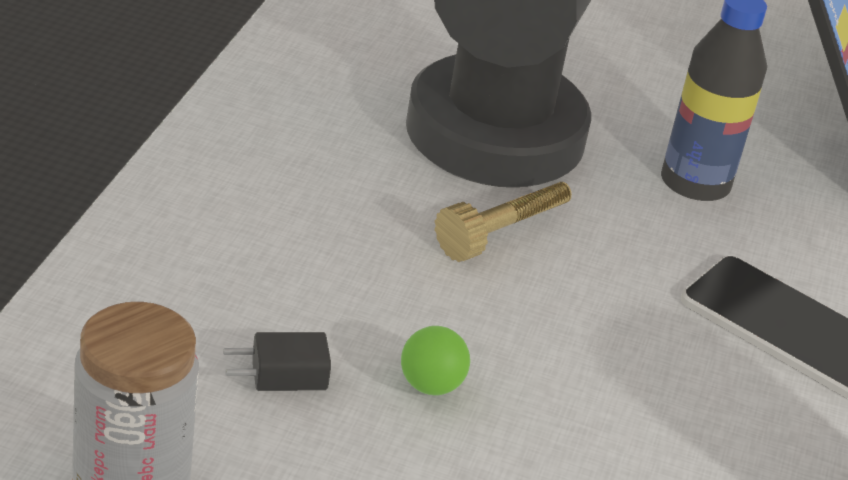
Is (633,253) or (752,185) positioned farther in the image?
(752,185)

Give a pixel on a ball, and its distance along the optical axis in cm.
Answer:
(435, 360), 107.9 cm

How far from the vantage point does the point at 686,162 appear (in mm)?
1298

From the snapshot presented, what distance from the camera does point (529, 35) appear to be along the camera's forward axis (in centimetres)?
121.9

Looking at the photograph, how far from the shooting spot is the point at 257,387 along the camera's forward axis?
108.2cm

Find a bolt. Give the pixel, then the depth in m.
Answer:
(474, 228), 1.194 m

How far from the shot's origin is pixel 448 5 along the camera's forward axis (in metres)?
1.227

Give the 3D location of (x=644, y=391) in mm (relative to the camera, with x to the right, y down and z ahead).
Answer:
(140, 96, 1136)

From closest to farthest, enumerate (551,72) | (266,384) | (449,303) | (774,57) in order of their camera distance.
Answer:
(266,384)
(449,303)
(551,72)
(774,57)

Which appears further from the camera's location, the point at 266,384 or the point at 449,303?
the point at 449,303

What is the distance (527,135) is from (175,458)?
42.7cm

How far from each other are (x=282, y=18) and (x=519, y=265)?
1.118ft

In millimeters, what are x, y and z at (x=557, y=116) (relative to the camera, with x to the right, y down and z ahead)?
(98, -91, 1311)

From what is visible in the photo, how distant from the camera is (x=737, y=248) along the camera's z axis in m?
1.271

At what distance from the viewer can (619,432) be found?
1.103m

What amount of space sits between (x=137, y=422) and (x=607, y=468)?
299 mm

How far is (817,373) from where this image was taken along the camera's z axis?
45.76 inches

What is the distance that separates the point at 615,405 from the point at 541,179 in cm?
22.8

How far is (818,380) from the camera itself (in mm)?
1164
